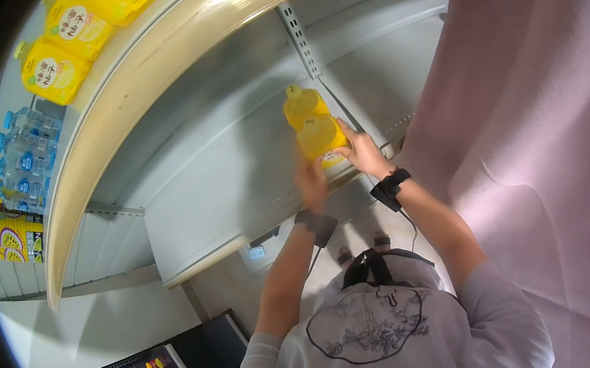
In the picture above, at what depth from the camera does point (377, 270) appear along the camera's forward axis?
404mm

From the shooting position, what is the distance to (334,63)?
25.23 inches

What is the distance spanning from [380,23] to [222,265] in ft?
5.736

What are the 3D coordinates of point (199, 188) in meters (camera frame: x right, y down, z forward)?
(-0.323, 0.013, 0.709)

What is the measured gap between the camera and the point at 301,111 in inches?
18.47

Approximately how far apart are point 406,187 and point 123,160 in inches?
29.72

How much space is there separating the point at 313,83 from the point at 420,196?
19.61 inches

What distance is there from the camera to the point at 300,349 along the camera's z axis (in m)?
0.208

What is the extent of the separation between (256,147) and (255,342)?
1.668ft

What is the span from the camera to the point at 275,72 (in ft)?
1.948

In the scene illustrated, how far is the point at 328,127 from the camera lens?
1.431 ft

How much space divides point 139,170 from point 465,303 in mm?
877

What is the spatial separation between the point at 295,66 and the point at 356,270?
0.573m

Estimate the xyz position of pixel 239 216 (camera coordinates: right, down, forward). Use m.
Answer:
(-0.163, 0.092, 0.644)

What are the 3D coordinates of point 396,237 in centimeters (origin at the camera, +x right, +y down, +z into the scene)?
(58.5, 30.6, 117.8)

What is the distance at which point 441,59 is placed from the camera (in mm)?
198

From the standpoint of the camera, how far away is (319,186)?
17.84 inches

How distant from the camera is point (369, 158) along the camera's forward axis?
398 mm
